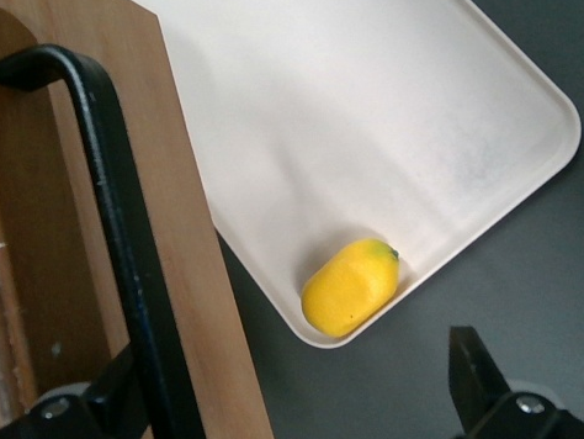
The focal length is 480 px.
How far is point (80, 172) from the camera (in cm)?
15.8
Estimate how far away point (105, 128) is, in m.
0.123
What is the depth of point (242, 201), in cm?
40.3
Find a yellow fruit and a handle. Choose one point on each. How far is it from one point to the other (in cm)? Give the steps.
Yellow fruit: at (355, 283), depth ≈ 32.8 cm
Handle: at (40, 65), depth ≈ 13.5 cm
Difference in the image plane ≈ 14.5 cm
Depth difference = 32.8 - 13.5 = 19.3 cm
Straight-line distance = √(difference in the image plane² + depth difference²) = √(14.5² + 19.3²) = 24.1 cm
